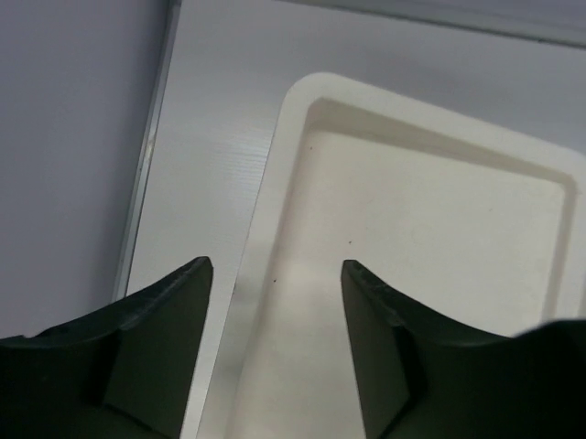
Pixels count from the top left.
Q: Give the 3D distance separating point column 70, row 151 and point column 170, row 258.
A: Best guess: 17.2 cm.
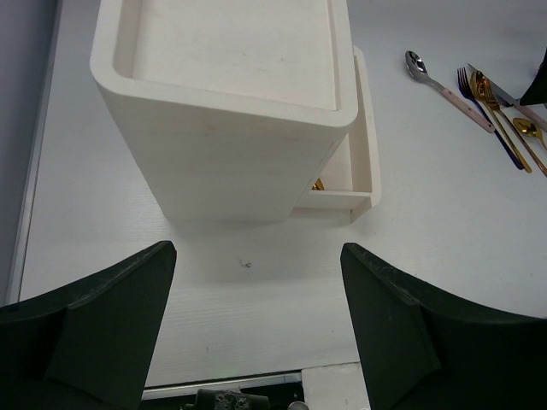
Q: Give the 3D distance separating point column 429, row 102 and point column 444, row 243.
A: Best guess: 26.0 cm.
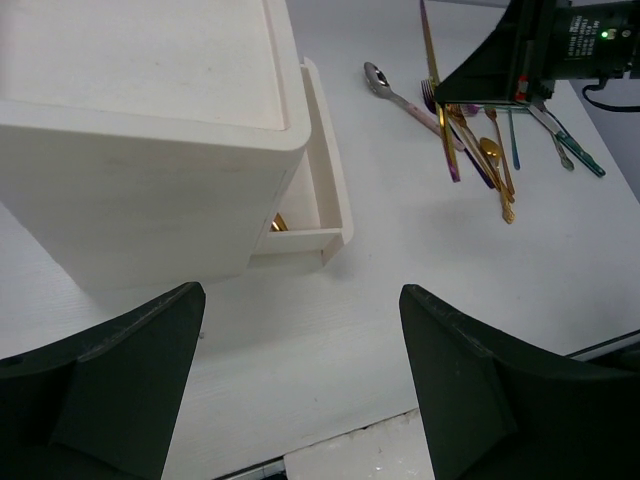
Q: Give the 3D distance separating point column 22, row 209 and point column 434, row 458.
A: Best guess: 26.7 cm.
